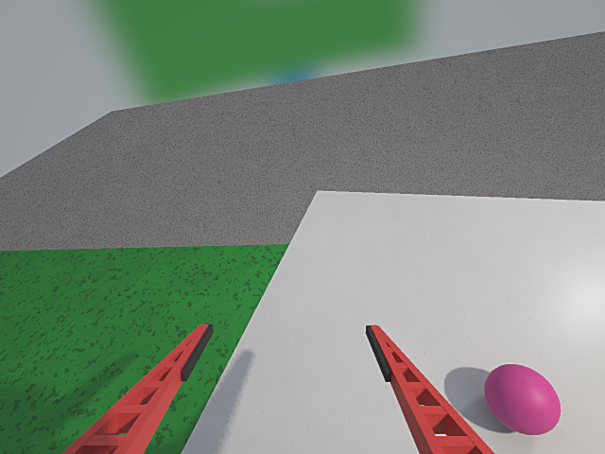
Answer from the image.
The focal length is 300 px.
Estimate, in the real 3D scene, the distance from the spot at pixel 548,305 to the ball near 522,399. Use a full sentence.
A string stretched from the spot at pixel 548,305 to the ball near 522,399 would measure 125 mm.
Give me the depth of the ball near 522,399. Use a full sentence.
The distance from the camera to the ball near 522,399 comes out to 192 mm.
Please report the distance between the lens and the spot at pixel 548,305. Use a full sentence.
As far as I can tell, the spot at pixel 548,305 is 275 mm from the camera.
Give the depth of the spot at pixel 593,194 relative to the camera. Use a full sentence.
Looking through the camera, the spot at pixel 593,194 is about 1574 mm away.
Nearer to camera: the spot at pixel 449,342, or the spot at pixel 490,265? Use a full sentence.
In the comparison between the spot at pixel 449,342 and the spot at pixel 490,265, the closer to the camera is the spot at pixel 449,342.
How far off is the spot at pixel 55,432 from whoever took this picture? Use a full sentence.
Seen from the camera, the spot at pixel 55,432 lies at a depth of 274 mm.
